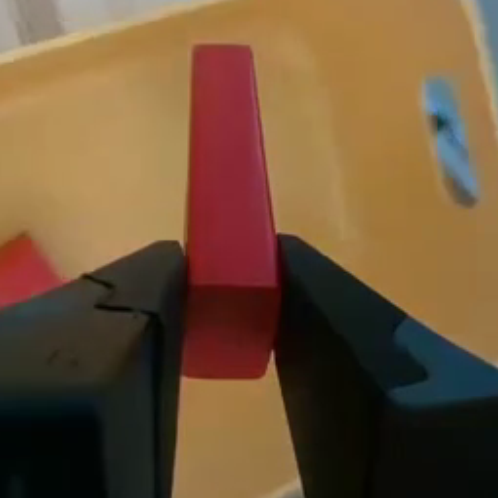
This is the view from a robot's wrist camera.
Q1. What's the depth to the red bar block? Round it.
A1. Around 10 cm.

